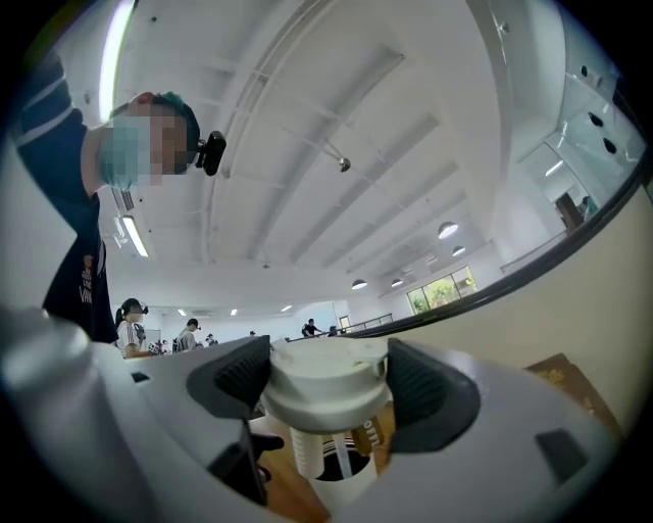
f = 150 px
- Is the surface at (443,187) nearer than 5 metres to the camera or not?
- Yes
- The surface at (256,171) from the lid at (323,380), distance, in m? It may not be in the frame, in which case answer absent.
- 2.98 metres
- Is the surface at (207,287) in excess of 7 metres from the lens?
- No
